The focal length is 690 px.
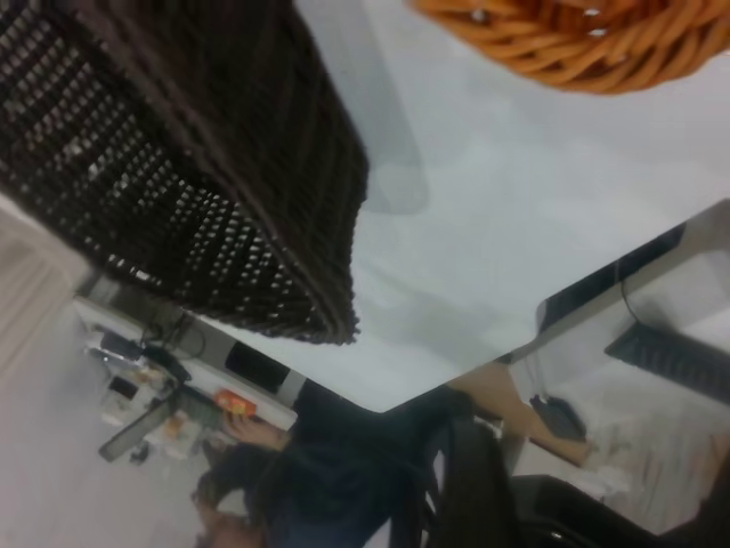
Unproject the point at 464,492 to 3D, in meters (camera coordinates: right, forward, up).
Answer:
(0.015, 0.095, -0.029)

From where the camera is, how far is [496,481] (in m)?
0.099

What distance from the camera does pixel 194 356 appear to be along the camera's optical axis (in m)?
1.059

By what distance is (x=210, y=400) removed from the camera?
1.215 metres

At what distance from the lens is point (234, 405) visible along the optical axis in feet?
3.746

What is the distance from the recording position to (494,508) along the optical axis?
91mm

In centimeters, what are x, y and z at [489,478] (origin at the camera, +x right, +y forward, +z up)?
(1.9, 9.9, -2.8)

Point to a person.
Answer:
(331, 468)

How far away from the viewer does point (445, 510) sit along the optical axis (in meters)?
0.091

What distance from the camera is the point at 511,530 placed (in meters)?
0.087

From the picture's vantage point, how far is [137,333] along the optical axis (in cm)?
105.1

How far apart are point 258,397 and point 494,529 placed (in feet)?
3.332
